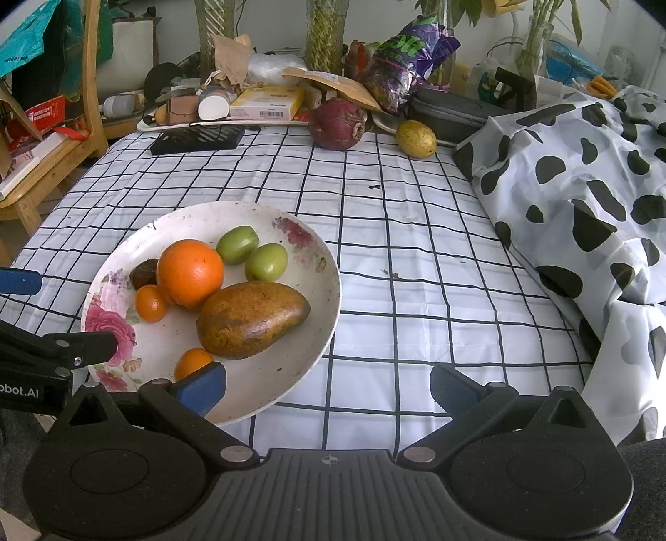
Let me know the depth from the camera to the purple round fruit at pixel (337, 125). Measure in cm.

about 36.9cm

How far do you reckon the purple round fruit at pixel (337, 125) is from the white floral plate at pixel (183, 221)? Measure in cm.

about 23.7cm

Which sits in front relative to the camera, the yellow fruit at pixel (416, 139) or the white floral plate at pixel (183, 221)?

the white floral plate

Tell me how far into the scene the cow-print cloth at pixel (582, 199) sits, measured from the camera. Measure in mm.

about 262mm

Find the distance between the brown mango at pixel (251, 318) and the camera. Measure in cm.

about 18.7cm

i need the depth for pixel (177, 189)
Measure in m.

about 0.339m

